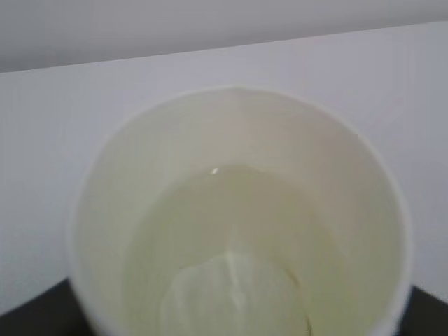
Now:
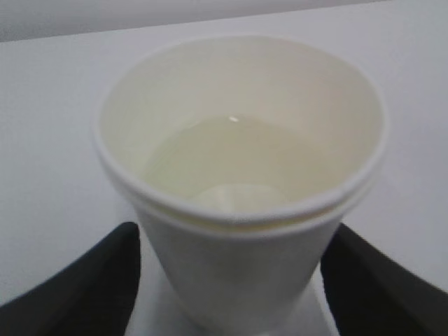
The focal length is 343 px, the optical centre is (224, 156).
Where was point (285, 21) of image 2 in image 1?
[277, 53]
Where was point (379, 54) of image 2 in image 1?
[374, 89]
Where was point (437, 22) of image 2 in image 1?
[432, 54]
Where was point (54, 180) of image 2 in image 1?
[22, 238]
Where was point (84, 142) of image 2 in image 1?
[59, 191]
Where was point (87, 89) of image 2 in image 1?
[67, 129]
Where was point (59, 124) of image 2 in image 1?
[33, 169]
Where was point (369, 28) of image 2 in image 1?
[362, 60]
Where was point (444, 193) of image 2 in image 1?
out of view
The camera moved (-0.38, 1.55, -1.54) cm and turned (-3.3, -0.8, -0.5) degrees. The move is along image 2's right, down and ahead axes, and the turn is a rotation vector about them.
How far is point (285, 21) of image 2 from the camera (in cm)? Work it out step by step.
In image 1: (277, 53)
Lens distortion: small
Corrected for the turn = (277, 53) rotated by (3.3, 0.8, 0.5) degrees = (284, 31)
Disparity in y = 31 − 21 = 10 px
Pixels from centre = 31 − 156 = -125 px
Depth = (focal length × move down − pixels from centre × move ahead) / disparity = (343 × 1.55 − (-125) × (-1.54)) / 10 = (531.65 − 192.5) / 10 = 339.15 / 10 = 33.9 cm
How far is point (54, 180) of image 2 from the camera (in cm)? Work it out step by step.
In image 1: (22, 238)
Lens distortion: small
Corrected for the turn = (22, 238) rotated by (3.3, 0.8, 0.5) degrees = (30, 215)
Disparity in y = 215 − 180 = 35 px
Pixels from centre = 215 − 156 = 59 px
Depth = (focal length × move down − pixels from centre × move ahead) / disparity = (343 × 1.55 − 59 × (-1.54)) / 35 = (531.65 − (-90.86)) / 35 = 622.51 / 35 = 17.8 cm
